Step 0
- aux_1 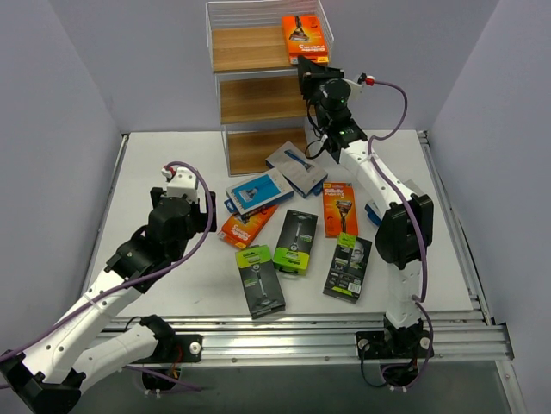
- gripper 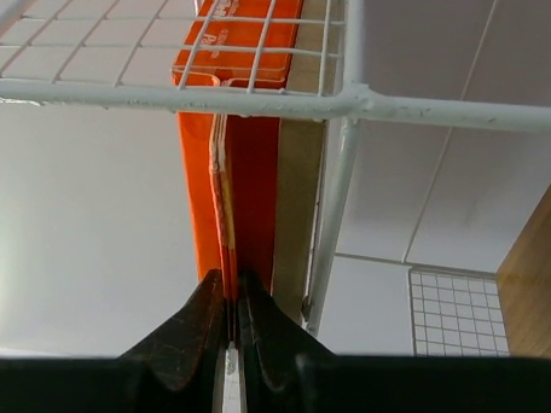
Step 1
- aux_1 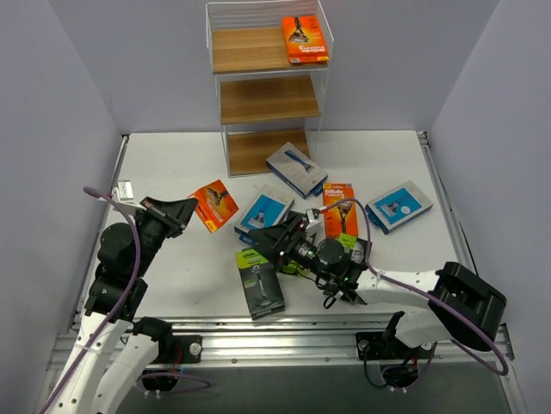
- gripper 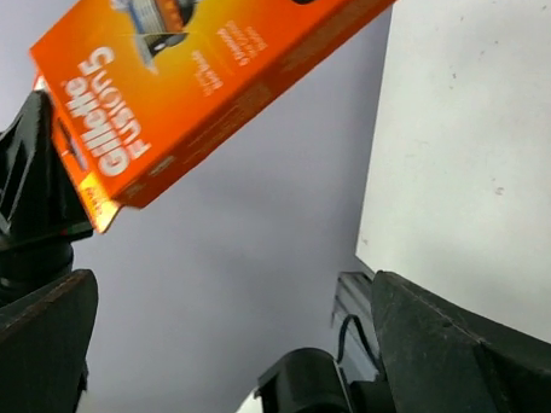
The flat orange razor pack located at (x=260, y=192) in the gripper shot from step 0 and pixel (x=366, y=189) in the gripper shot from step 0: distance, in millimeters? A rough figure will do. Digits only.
267

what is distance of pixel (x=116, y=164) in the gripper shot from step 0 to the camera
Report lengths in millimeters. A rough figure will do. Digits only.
389

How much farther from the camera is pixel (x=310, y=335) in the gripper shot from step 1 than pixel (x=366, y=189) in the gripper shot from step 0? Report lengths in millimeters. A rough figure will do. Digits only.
383

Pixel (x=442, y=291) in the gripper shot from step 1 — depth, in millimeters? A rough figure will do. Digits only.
442

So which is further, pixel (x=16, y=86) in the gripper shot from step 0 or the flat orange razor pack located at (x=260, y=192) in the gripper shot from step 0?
flat orange razor pack located at (x=260, y=192) in the gripper shot from step 0

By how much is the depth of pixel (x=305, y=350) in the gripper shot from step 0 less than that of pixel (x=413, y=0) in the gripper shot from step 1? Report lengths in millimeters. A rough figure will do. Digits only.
478

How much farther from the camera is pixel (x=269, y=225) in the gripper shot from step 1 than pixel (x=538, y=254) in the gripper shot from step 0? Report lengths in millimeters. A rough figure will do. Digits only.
360

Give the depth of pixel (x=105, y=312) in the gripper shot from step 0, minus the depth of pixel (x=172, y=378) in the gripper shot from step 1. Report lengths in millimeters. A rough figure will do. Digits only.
-111

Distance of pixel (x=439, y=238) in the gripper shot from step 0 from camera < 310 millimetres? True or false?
false

